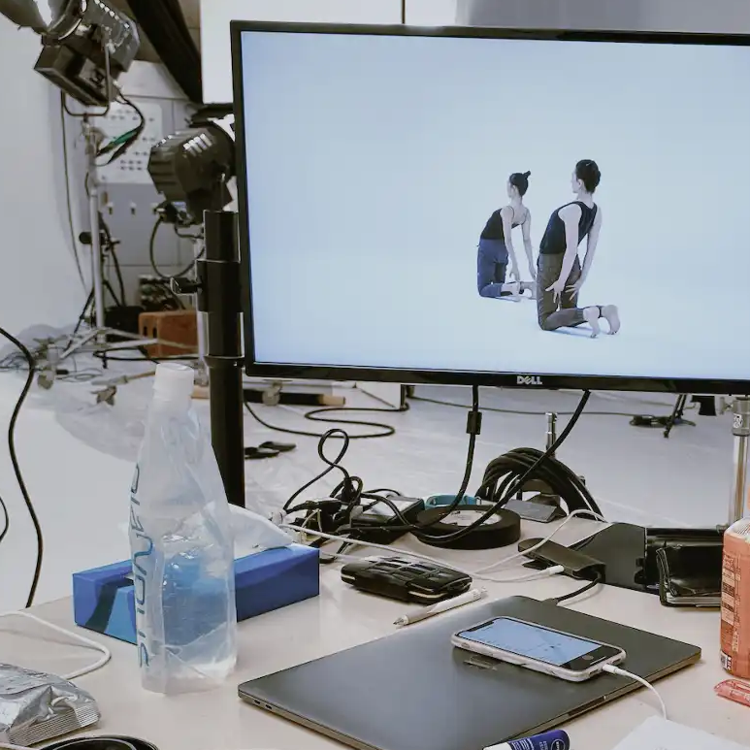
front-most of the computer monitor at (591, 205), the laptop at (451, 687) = The laptop.
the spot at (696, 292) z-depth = 1.48 meters.
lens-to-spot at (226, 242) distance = 1.47 meters.
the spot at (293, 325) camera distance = 1.49 meters.
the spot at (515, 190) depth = 1.46 meters.
